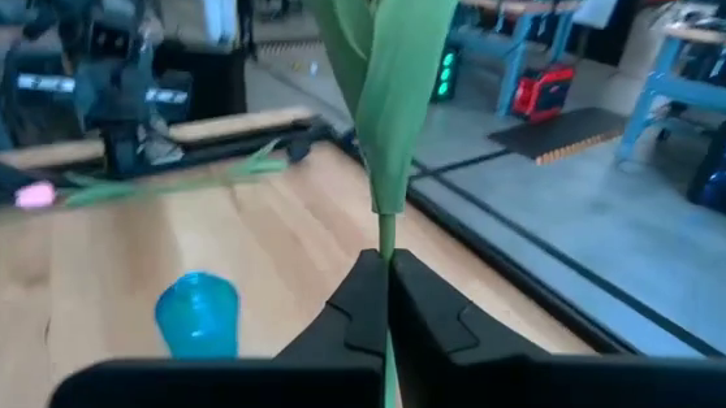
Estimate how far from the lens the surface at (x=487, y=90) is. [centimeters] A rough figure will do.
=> The camera is 361cm from the surface at (x=487, y=90).
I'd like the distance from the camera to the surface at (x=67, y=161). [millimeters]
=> About 658mm.
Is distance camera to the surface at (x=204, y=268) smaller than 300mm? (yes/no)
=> no
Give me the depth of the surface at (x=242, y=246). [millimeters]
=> Roughly 542mm from the viewpoint.
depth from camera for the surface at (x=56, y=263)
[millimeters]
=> Around 488mm.
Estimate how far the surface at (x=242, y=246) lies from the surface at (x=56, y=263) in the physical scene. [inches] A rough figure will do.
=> That's roughly 9in.
